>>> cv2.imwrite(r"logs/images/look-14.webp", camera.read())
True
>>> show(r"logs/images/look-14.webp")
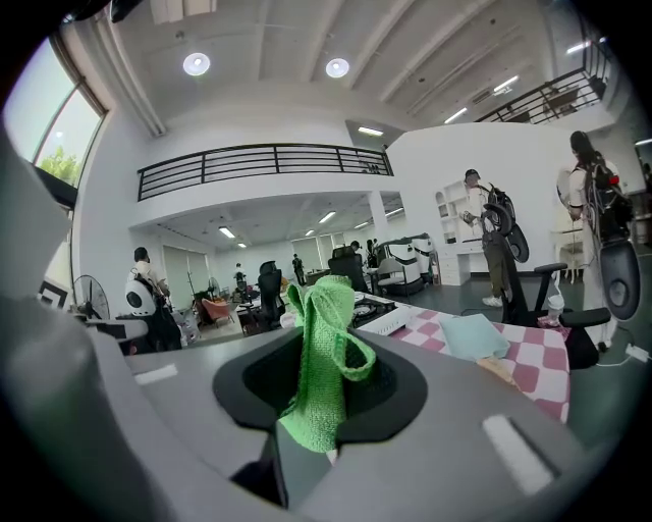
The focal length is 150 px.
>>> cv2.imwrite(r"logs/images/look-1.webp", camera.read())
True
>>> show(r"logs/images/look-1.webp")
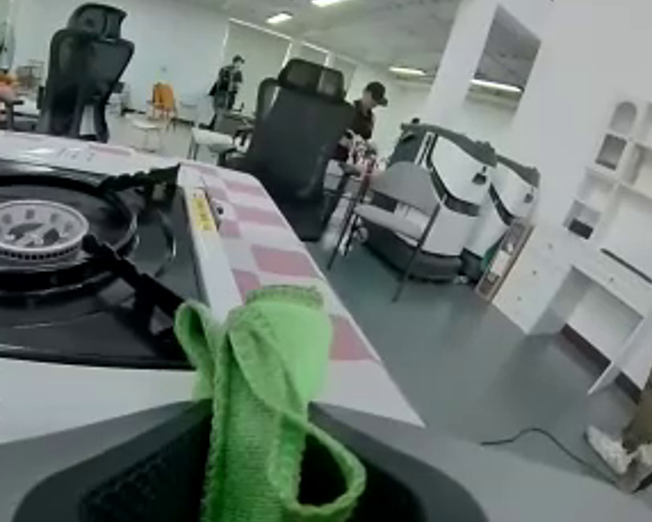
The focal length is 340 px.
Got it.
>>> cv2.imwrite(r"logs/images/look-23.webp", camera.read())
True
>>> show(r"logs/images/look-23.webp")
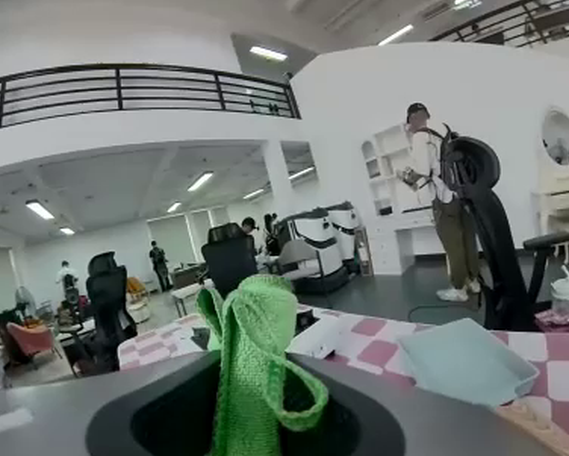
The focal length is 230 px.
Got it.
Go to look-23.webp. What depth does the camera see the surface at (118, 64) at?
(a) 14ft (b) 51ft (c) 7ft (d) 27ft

(c)

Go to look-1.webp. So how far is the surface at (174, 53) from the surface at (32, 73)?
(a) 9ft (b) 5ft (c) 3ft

(a)

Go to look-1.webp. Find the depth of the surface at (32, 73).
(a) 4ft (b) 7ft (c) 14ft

(c)

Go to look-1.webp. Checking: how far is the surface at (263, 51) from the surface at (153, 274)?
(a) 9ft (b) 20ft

(b)

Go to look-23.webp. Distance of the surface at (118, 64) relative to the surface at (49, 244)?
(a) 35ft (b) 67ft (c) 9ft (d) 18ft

(d)

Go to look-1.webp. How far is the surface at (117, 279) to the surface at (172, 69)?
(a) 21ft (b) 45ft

(a)

